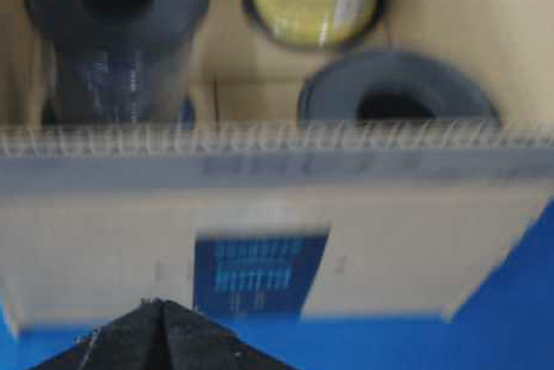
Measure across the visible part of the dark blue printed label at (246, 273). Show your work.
Physical size ≈ 5.0 cm
Edge pixels: (194, 273), (315, 273)
Apparent size = 315 − 194 = 121 px
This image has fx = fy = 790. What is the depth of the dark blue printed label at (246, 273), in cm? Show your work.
Distance from the camera = focal length × physical size / apparent size = 790 × 5.0 / 121 = 32.6 cm
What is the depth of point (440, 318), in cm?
35.9
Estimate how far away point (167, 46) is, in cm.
30.3
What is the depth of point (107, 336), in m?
0.13
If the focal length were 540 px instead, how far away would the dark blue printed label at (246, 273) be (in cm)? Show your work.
Distance from the camera = focal length × physical size / apparent size = 540 × 5.0 / 121 = 22.3 cm
